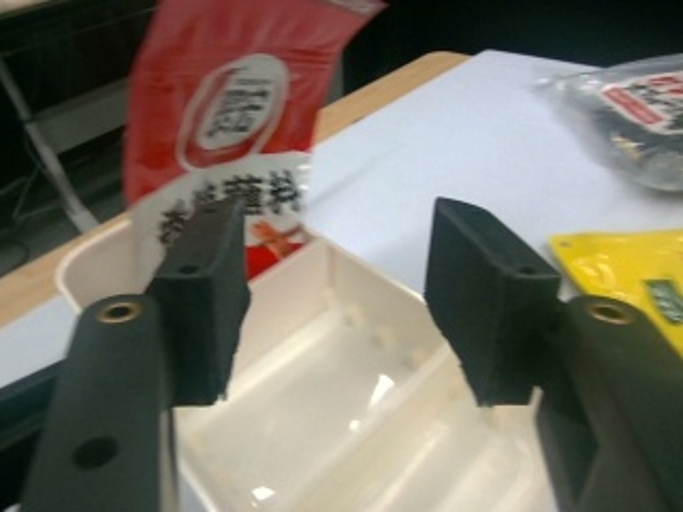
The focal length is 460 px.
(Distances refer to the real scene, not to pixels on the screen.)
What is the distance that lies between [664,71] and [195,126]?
499 millimetres

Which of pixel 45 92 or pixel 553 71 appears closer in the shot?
pixel 553 71

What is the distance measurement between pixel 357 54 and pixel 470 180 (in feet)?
4.525

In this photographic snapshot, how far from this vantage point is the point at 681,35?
0.601 meters

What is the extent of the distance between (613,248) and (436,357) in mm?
182

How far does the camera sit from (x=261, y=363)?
0.927 ft

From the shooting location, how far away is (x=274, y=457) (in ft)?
0.785

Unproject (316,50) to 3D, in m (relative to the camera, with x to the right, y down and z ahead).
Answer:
(-0.014, -0.111, 0.249)

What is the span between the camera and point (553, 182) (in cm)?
41.0

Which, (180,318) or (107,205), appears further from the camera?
(107,205)

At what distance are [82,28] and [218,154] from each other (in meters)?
1.664

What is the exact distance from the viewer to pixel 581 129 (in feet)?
1.556

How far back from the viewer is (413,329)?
0.261m

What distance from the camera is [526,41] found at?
30.64 inches

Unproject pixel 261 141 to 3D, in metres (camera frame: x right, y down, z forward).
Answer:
(-0.046, -0.065, 0.262)

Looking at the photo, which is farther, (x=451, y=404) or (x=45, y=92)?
(x=45, y=92)

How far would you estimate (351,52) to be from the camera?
5.448ft
